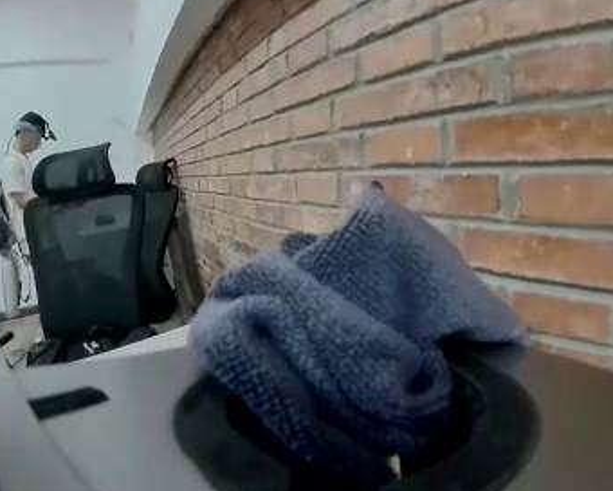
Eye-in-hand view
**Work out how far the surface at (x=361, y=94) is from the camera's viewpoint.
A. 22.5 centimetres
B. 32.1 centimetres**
B

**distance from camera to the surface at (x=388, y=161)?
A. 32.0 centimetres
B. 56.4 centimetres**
A

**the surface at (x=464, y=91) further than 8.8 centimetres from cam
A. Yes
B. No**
A

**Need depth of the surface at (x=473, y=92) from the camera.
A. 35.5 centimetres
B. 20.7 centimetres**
B

